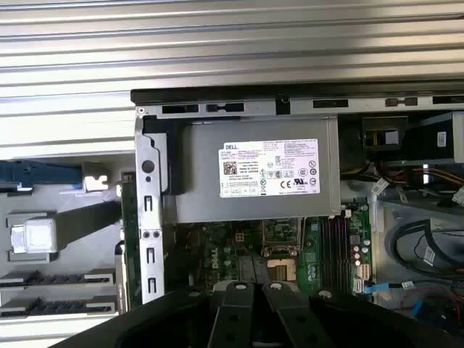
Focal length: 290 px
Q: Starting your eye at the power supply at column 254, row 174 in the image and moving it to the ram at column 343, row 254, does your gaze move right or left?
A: right
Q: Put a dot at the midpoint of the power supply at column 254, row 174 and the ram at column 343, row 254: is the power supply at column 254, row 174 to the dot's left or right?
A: left
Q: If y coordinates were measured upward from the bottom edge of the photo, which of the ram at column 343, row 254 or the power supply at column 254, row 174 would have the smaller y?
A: the ram
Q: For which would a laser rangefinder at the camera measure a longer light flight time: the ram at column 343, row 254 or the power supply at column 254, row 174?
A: the ram
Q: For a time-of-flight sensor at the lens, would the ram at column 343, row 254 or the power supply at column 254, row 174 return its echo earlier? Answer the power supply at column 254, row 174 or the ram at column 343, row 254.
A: the power supply
